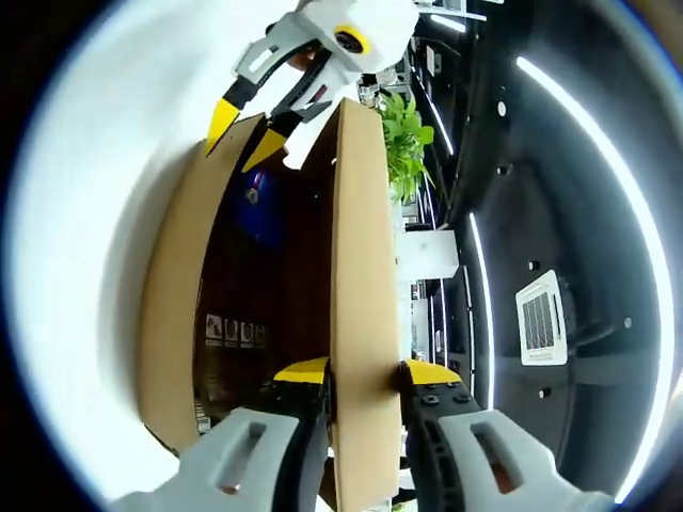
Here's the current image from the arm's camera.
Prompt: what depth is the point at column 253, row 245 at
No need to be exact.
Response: 21 cm.

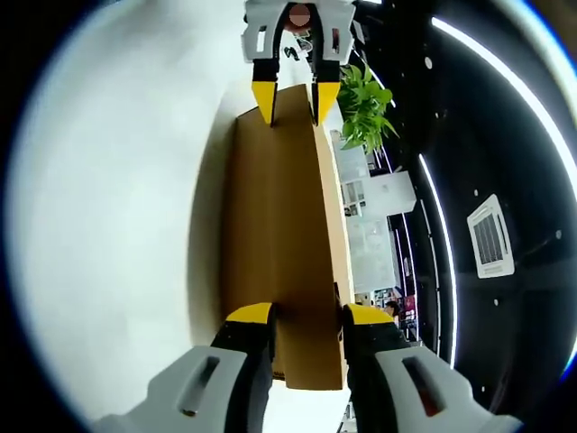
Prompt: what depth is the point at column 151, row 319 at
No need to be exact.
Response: 9 cm.

